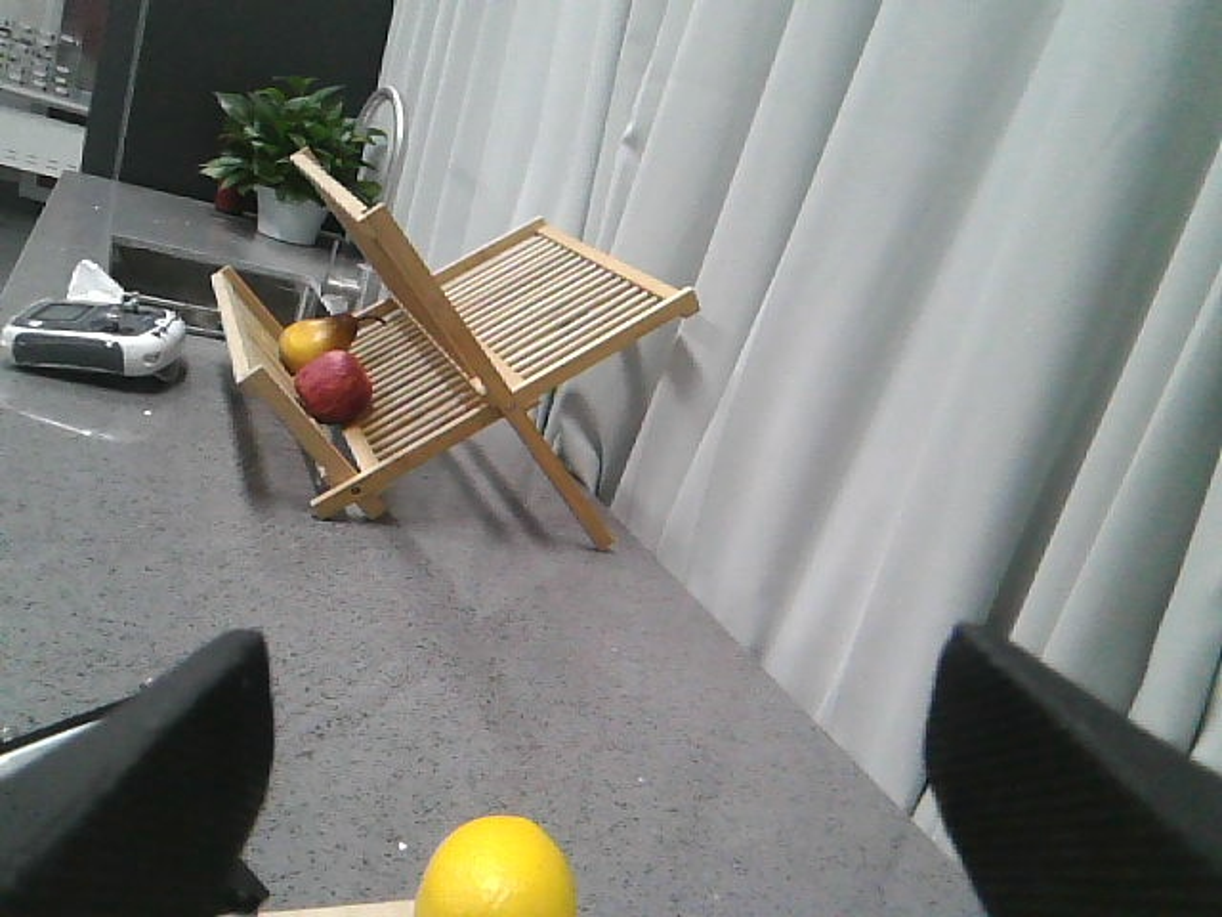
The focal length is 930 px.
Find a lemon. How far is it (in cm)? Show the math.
Position in the image: (499, 868)
Edges: (428, 865), (568, 865)
Size in pixels = 568 - 428 = 140 px
True size ≈ 5.7 cm
Depth = focal length * true size / size in pixels = 930 * 5.7 / 140 = 37.9 cm
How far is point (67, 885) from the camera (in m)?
0.069
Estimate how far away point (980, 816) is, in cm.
10.2
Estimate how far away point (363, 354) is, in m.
1.078
